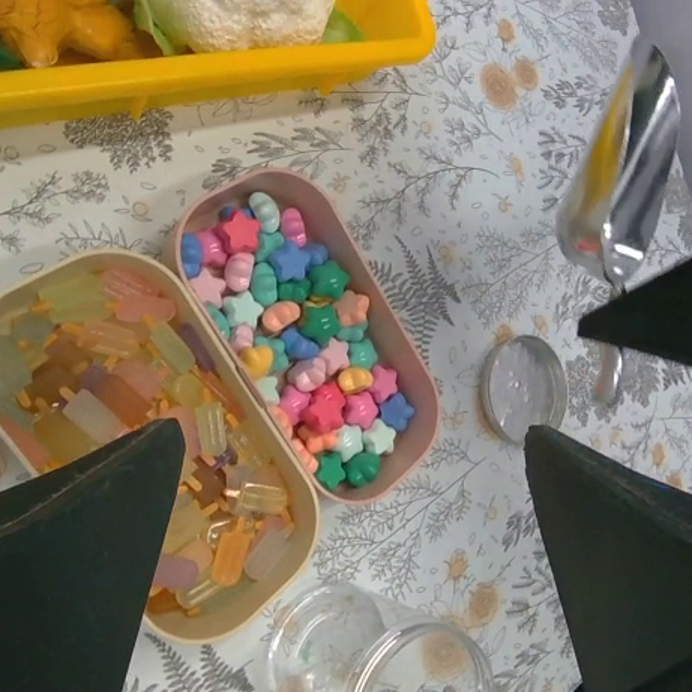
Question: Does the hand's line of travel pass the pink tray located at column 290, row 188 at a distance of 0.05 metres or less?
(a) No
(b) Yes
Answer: a

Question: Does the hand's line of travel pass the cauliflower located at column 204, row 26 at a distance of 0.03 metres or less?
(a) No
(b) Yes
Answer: a

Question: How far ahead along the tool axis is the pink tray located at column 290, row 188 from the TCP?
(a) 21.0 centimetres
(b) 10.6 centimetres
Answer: a

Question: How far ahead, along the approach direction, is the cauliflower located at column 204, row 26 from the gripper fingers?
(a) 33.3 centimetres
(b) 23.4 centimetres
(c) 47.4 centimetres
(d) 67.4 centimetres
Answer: b

